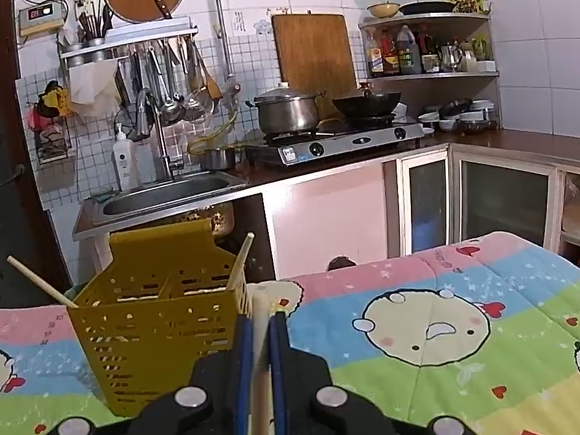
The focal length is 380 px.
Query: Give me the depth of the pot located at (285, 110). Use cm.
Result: 138.5 cm
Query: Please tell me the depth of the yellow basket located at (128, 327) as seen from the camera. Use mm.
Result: 295 mm
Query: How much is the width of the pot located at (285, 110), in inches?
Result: 9.1 in
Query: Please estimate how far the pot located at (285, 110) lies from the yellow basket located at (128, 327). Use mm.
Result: 1224 mm
